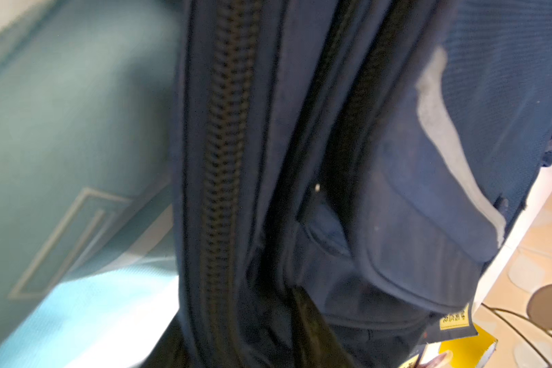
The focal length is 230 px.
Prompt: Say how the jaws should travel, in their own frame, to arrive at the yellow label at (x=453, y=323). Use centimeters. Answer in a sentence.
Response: Head 29.1 cm right, 24.2 cm down and 13.5 cm forward.

